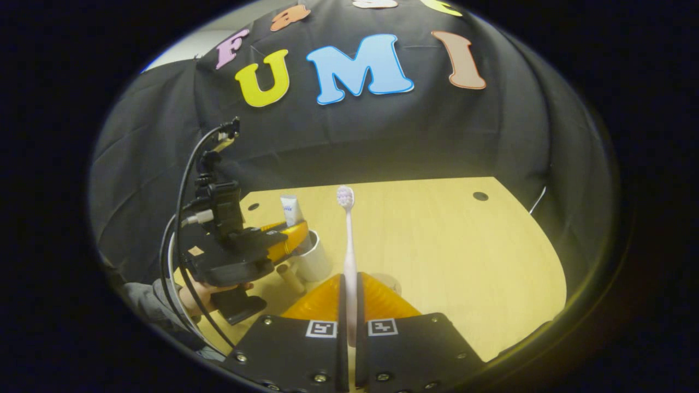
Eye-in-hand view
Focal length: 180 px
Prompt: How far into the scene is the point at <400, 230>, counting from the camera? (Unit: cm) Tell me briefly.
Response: That's 43.1 cm.

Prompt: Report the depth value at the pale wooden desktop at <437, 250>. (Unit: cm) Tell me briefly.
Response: Looks like 34.3 cm.

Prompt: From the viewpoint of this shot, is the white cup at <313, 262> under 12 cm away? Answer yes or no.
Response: No

